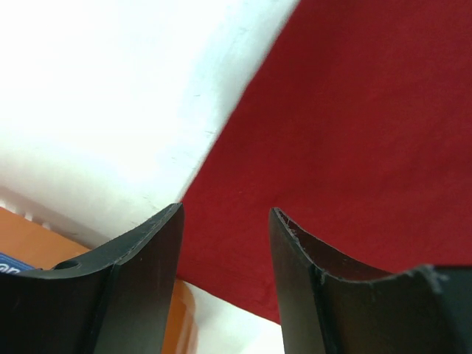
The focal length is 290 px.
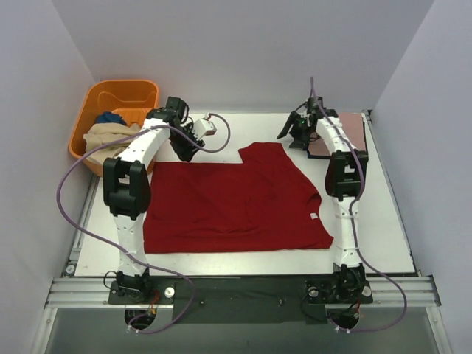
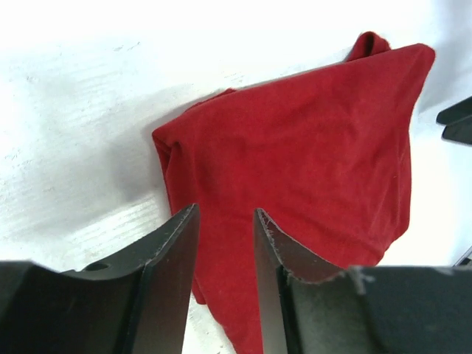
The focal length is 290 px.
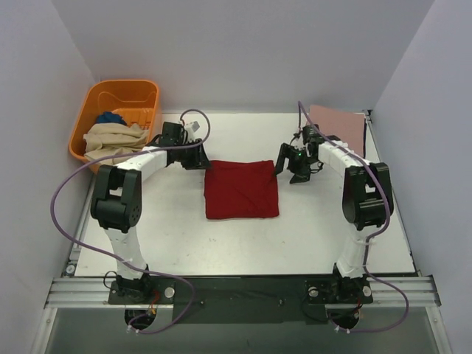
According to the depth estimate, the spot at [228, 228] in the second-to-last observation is 21.4 cm from the camera.
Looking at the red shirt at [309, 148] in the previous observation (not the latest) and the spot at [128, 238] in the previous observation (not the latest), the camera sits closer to the spot at [128, 238] in the previous observation (not the latest).
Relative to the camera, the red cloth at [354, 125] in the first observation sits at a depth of 20.2 cm.
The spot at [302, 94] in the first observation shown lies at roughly 19.7 cm from the camera.
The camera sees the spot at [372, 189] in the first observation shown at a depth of 22.2 cm.
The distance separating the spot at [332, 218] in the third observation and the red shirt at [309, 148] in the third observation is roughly 7.5 cm.
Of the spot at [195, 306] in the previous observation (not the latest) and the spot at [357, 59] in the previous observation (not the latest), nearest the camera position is the spot at [195, 306] in the previous observation (not the latest).
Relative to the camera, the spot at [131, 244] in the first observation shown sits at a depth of 9.2 cm.
